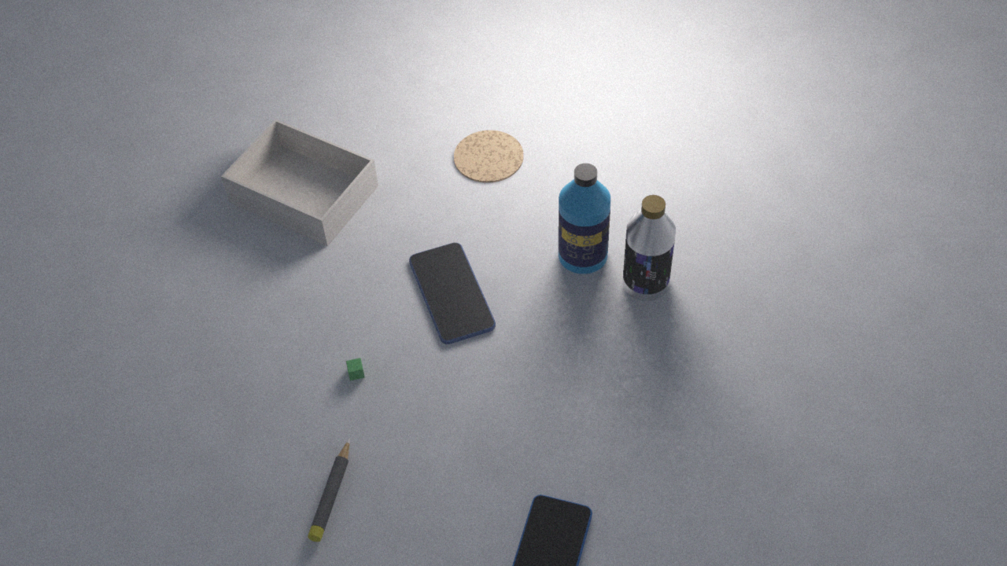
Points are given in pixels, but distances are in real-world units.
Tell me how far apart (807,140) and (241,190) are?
82.6cm

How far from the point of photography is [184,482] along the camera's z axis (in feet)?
4.92

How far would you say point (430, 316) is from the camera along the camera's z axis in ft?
5.38

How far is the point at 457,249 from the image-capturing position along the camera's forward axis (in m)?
1.70

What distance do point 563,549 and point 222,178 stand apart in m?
0.72

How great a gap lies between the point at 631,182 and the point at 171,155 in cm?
68.6

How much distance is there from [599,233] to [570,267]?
0.259 feet

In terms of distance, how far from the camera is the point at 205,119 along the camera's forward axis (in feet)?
6.18

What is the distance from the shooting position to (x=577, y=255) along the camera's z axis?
64.85 inches

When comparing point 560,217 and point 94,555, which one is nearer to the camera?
point 94,555

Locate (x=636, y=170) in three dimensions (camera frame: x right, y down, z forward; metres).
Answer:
(0.194, -0.164, 1.791)

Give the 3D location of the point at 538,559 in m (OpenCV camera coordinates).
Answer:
(0.040, 0.318, 1.414)

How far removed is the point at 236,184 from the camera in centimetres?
172.7

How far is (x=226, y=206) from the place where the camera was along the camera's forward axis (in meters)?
1.77

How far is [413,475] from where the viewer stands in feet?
4.90

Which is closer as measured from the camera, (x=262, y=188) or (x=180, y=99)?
(x=262, y=188)
